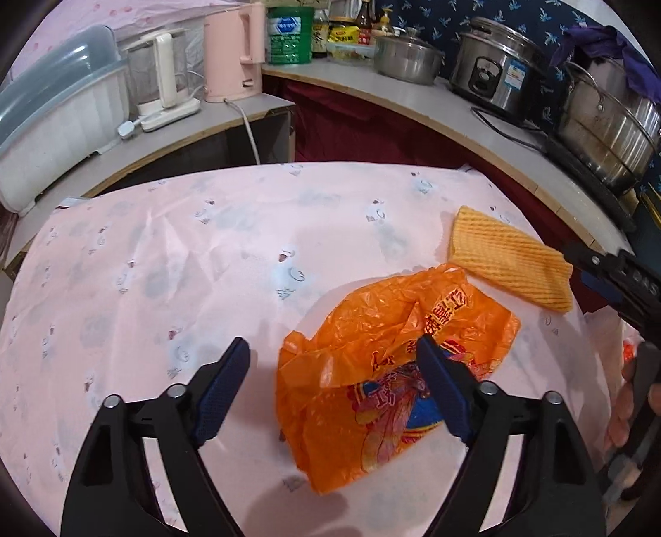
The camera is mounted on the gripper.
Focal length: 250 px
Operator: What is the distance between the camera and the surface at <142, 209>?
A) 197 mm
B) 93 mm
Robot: A
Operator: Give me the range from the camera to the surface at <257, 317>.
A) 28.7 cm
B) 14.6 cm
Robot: B
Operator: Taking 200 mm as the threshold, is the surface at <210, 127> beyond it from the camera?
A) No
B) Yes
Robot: B
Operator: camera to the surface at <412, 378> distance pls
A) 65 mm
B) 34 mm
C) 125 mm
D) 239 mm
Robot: C
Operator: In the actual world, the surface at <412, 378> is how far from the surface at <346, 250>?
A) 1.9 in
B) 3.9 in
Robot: B
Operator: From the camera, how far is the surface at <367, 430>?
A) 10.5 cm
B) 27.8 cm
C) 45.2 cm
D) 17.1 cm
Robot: A
